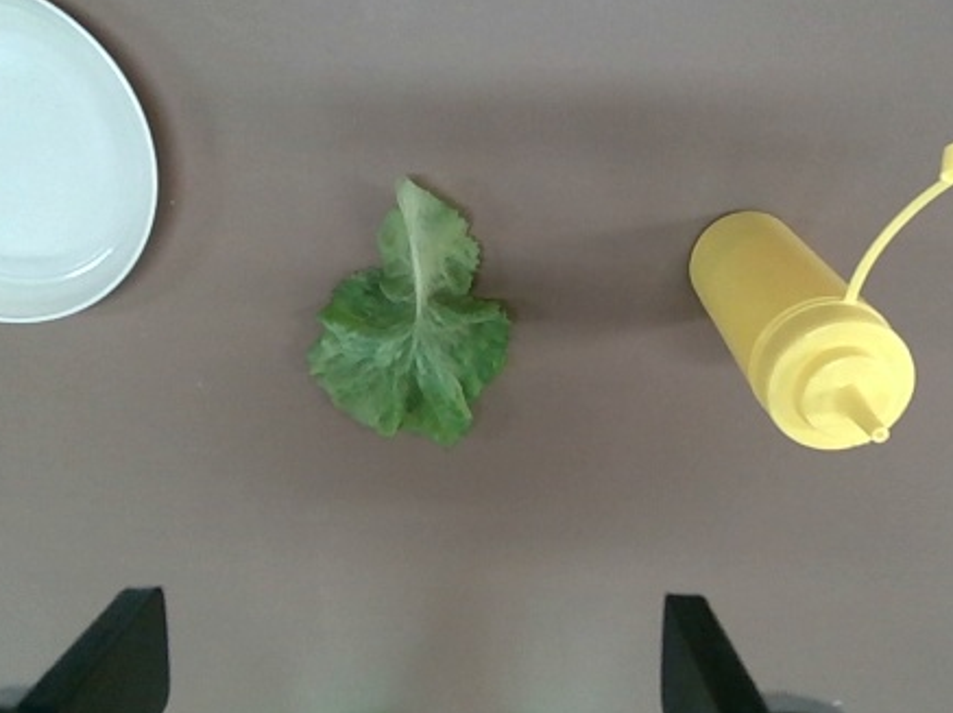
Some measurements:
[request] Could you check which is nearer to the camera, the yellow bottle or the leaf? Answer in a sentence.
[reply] The yellow bottle is in front.
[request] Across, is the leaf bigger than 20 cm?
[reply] No
